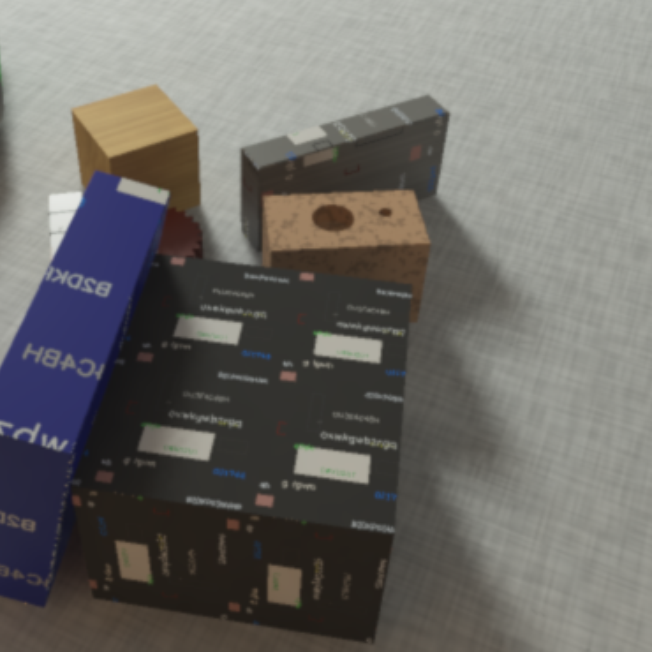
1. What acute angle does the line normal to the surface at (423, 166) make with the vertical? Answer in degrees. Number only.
90
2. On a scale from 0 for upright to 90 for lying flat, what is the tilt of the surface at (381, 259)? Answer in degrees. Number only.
0
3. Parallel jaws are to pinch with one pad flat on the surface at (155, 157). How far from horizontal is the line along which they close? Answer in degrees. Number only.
0
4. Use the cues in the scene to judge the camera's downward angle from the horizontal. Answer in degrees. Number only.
46
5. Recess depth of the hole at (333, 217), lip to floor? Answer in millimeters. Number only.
10
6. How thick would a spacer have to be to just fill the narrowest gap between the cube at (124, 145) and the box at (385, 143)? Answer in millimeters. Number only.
32
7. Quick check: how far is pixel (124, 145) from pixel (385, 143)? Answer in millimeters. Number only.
133
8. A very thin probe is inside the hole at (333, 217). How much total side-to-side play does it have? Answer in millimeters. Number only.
20
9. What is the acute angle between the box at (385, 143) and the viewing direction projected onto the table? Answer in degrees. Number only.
57
